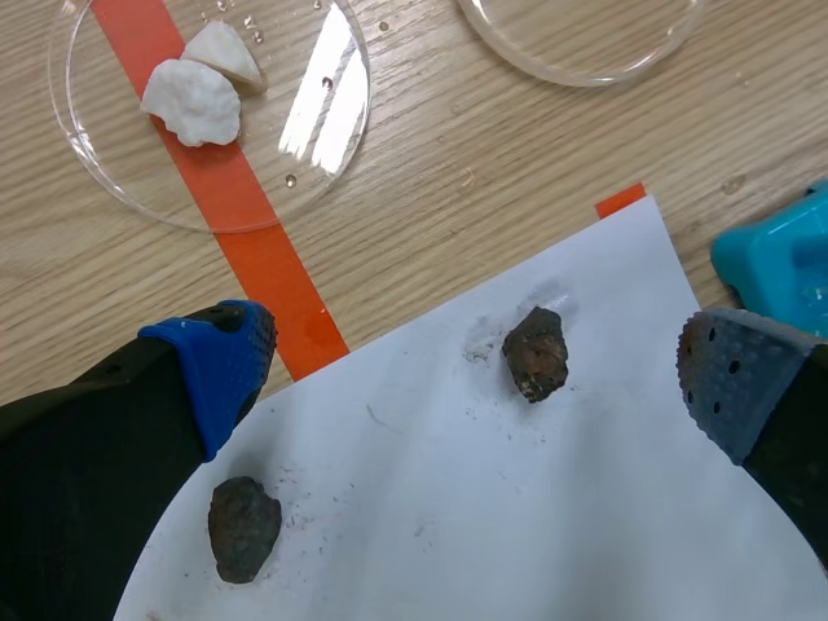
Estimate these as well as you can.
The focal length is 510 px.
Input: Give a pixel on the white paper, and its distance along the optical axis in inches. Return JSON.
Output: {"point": [518, 518], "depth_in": 6.7}
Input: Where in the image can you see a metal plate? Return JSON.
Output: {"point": null}
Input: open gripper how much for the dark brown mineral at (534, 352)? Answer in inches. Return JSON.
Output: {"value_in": 0.7}
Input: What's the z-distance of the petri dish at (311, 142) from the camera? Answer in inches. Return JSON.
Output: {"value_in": 6.3}
